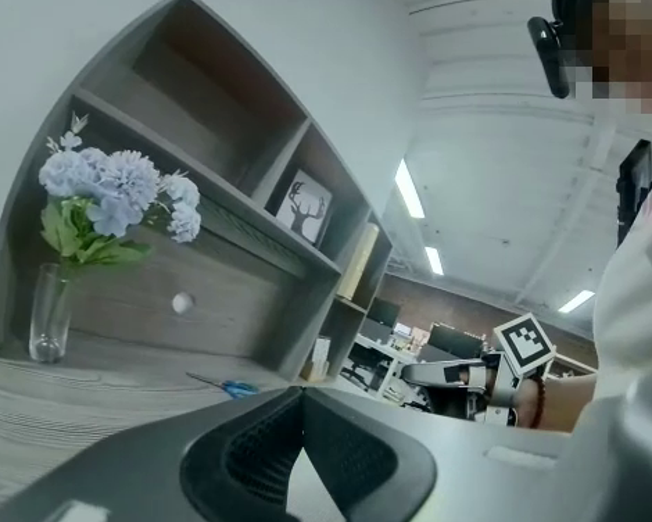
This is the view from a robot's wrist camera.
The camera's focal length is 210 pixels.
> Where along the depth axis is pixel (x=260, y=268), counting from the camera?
Estimated at 51.8 centimetres.
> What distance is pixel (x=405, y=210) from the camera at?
Approximately 328.3 centimetres.
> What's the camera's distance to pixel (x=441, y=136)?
It's roughly 185.1 centimetres from the lens.
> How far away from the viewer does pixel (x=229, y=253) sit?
About 44.5 centimetres from the camera.
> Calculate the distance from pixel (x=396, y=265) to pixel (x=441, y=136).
Just about 366.0 centimetres.
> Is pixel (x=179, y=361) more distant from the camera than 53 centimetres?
Nope.
